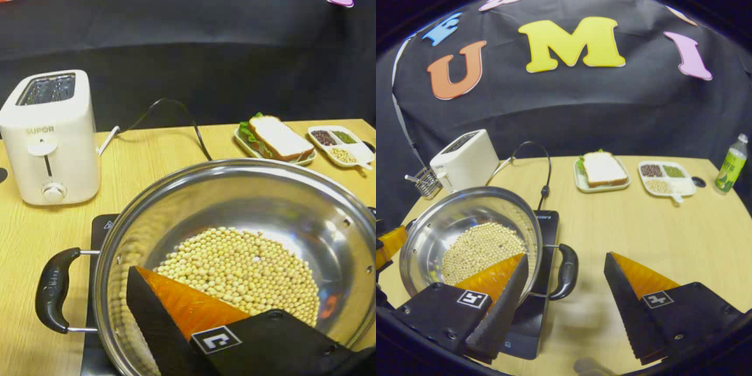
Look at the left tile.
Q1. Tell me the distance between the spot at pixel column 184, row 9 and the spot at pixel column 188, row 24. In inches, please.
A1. 1.5 in or so.

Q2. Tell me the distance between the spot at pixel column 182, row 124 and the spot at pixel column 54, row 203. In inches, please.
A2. 15.7 in or so.

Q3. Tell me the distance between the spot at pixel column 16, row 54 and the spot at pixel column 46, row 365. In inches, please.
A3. 23.0 in or so.

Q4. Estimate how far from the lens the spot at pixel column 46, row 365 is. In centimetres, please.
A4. Estimated at 18.8 cm.

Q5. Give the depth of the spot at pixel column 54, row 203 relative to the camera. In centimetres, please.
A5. The spot at pixel column 54, row 203 sits about 34.3 cm away.

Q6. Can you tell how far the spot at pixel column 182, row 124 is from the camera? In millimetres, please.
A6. Maybe 650 mm.

